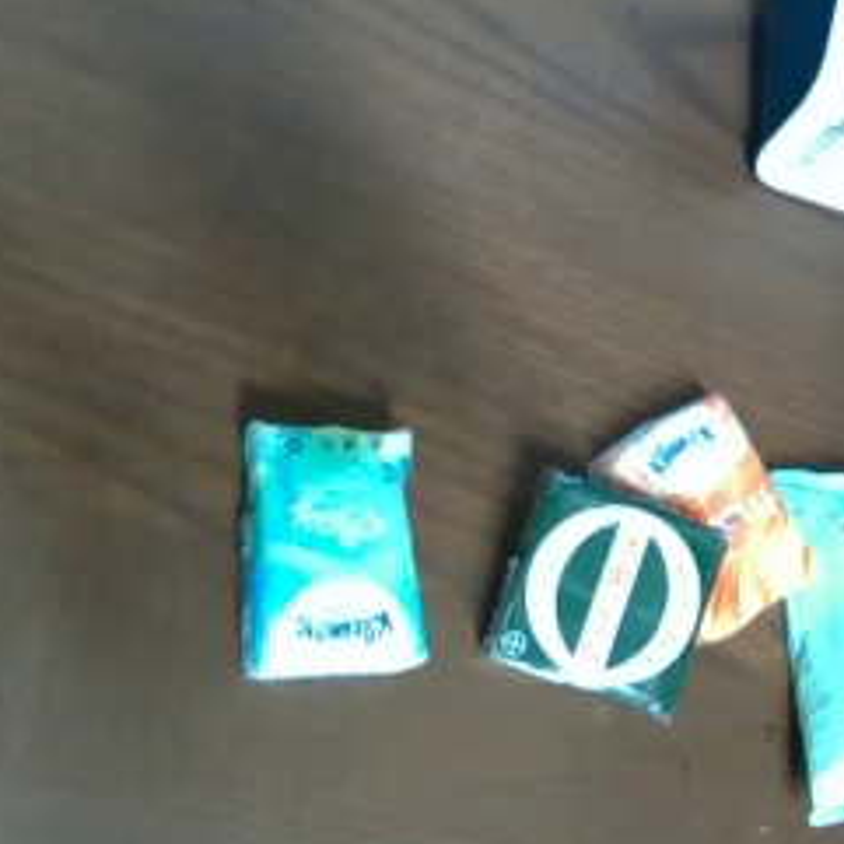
Is this statement false or true: the round logo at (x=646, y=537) is not to the right of the teal packet at (x=334, y=593)? -> false
Does a push to the left in the image carry the teal packet at (x=334, y=593) away from or toward the round logo? -> away from
